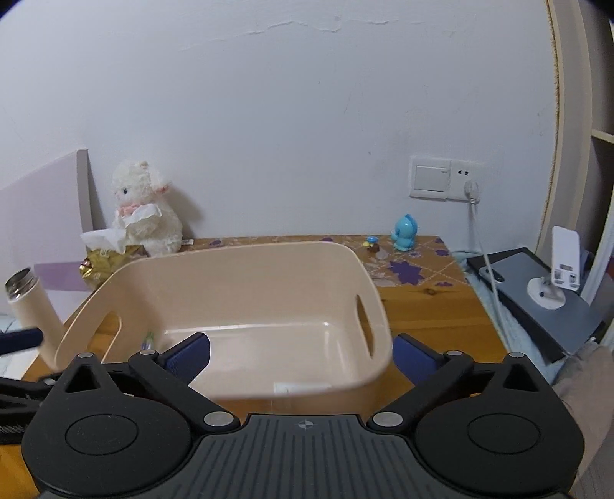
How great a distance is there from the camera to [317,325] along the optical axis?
0.372 meters

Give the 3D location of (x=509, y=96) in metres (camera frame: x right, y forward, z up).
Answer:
(0.440, 0.412, 0.371)

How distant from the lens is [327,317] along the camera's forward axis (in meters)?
0.369

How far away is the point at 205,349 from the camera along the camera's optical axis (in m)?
0.121

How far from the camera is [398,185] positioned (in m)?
0.557

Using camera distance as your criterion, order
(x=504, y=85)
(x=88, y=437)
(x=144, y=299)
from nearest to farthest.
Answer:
(x=88, y=437) → (x=144, y=299) → (x=504, y=85)

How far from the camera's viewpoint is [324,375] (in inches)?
12.05

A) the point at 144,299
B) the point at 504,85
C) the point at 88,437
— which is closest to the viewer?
the point at 88,437

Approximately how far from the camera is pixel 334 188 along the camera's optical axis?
574 millimetres

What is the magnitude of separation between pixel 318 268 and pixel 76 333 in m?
0.286

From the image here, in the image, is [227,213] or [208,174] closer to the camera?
[208,174]

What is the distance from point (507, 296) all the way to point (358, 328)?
14.61 inches

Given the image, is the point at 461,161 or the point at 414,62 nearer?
the point at 414,62

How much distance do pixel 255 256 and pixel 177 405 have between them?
28.3cm

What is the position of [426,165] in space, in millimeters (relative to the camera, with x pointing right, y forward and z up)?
(250, 524, 213)

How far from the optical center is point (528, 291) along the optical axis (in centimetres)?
44.3

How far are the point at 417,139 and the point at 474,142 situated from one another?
5.23 inches

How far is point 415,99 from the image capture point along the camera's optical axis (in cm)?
45.9

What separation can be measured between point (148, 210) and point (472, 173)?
680mm

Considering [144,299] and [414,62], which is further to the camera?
[414,62]

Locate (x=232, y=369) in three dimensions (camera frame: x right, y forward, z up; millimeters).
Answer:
(-85, 321, -119)

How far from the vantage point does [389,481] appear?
0.127ft

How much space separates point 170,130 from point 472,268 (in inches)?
28.62
